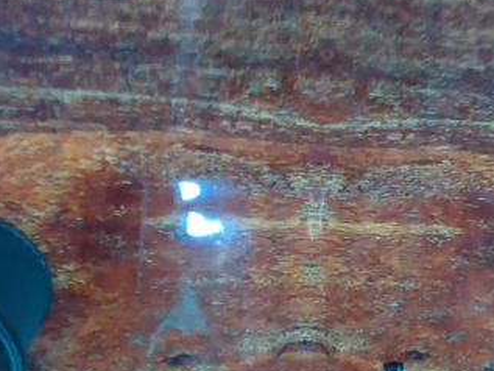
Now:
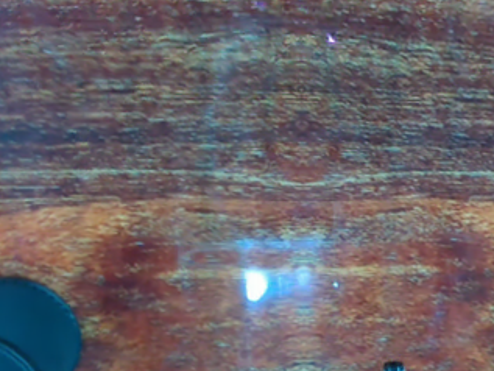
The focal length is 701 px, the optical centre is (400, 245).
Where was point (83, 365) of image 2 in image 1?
[52, 319]
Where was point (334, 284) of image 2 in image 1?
[346, 241]
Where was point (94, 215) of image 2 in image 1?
[74, 146]
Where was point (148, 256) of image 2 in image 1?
[137, 198]
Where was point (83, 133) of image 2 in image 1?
[67, 45]
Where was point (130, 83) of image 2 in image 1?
out of view
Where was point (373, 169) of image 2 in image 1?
[402, 113]
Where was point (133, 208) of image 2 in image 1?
[122, 140]
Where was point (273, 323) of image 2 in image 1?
[275, 281]
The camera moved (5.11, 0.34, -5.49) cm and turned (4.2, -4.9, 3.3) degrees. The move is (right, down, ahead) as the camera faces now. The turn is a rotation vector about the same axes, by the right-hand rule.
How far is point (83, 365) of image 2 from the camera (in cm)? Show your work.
Match in image 1: (52, 319)
Lens distortion: small
Without the rotation = (52, 319) rotated by (-4.2, 4.9, -3.3) degrees = (127, 385)
Parallax in x = 127 - 83 = 44 px
Pixels from centre = 127 - 400 = -273 px
Depth = (focal length × move right - pixels from centre × move ahead) / parallax = (701 × 5.11 - (-273) × (-5.49)) / 44 = (3582.11 - 1498.77) / 44 = 2083.34 / 44 = 47.3 cm
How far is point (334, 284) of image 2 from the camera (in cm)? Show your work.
Match in image 1: (346, 241)
Lens distortion: small
Without the rotation = (346, 241) rotated by (-4.2, 4.9, -3.3) degrees = (407, 294)
Parallax in x = 407 - 334 = 73 px
Pixels from centre = 407 - 400 = 7 px
Depth = (focal length × move right - pixels from centre × move ahead) / parallax = (701 × 5.11 - 7 × (-5.49)) / 73 = (3582.11 - (-38.43)) / 73 = 3620.54 / 73 = 49.6 cm
